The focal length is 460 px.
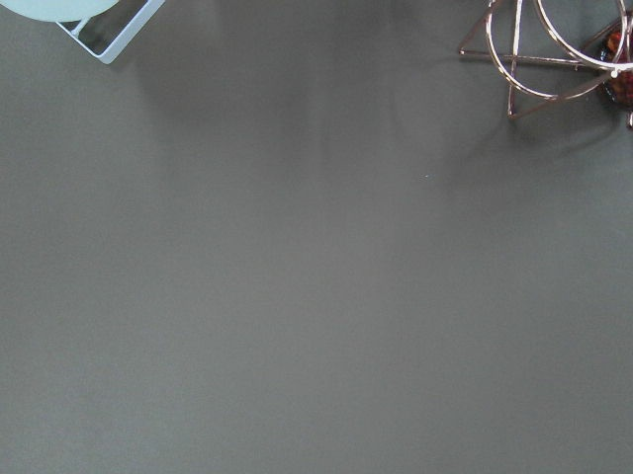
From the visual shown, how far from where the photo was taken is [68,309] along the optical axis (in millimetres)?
344

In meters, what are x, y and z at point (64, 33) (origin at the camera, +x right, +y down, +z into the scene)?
(-0.186, -0.153, 0.338)

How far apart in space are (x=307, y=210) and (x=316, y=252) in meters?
0.032

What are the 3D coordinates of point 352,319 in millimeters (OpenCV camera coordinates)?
(27, 60, 348)

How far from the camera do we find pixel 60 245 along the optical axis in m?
0.343

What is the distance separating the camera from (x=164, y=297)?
34.5 centimetres

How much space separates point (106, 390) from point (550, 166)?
0.375 m

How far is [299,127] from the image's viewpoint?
34.3 centimetres

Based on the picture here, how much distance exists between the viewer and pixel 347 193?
345 mm

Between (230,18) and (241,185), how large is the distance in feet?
0.405

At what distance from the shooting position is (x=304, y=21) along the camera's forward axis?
13.40 inches

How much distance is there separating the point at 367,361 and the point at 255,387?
87 mm

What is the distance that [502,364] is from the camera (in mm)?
351

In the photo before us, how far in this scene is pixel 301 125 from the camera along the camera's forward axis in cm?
34.3

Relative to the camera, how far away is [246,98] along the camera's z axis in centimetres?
34.2

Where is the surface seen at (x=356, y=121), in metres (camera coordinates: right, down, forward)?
(0.030, -0.088, 0.343)

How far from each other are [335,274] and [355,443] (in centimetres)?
13.1

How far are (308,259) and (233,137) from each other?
106 millimetres
